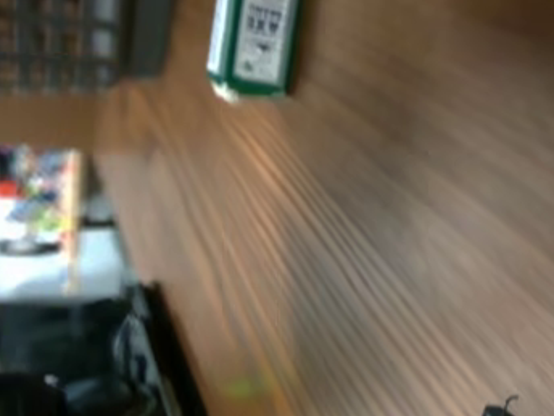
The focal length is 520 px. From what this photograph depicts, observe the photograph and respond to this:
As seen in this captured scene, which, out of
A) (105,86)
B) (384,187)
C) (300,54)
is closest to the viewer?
(384,187)

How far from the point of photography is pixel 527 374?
0.143 m

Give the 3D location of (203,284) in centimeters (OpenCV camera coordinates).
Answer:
(-5.4, 5.8, 39.7)

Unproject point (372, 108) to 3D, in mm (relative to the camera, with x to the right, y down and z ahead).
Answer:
(38, -39, 208)

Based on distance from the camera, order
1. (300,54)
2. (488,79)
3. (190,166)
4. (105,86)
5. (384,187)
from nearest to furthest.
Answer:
(488,79), (384,187), (300,54), (190,166), (105,86)

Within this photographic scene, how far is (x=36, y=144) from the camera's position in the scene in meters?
0.796

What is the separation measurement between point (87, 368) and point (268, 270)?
2.618 meters

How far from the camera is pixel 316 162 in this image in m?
0.246

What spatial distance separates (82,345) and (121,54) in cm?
247.8

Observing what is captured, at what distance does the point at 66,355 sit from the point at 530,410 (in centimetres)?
278.6

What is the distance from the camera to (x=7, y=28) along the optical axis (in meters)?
0.412

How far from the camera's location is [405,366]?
0.192 metres

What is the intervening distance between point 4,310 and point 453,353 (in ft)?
9.271

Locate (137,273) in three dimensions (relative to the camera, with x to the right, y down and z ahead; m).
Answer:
(-0.154, 0.074, 0.593)

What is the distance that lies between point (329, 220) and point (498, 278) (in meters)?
0.097

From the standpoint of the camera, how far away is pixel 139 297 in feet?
1.647

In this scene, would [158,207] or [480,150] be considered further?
[158,207]

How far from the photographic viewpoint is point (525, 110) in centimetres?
14.4

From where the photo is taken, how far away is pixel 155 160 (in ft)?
1.674

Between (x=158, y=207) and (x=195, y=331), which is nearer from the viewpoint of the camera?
(x=195, y=331)

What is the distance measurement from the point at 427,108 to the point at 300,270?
113 millimetres

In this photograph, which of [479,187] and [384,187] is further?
[384,187]

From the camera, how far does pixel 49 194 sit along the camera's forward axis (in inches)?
81.32
